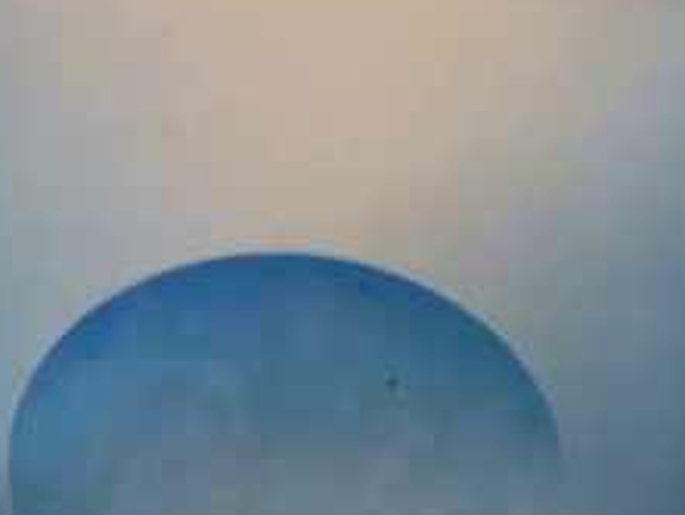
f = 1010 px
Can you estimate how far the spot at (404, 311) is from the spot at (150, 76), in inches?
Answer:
0.9
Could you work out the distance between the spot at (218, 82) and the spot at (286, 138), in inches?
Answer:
0.2
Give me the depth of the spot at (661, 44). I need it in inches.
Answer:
2.5
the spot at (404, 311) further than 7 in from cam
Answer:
no
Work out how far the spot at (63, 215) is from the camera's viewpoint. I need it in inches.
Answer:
2.7
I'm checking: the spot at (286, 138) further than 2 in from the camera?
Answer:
yes
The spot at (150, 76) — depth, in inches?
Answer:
2.5
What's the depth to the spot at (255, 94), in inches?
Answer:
2.5
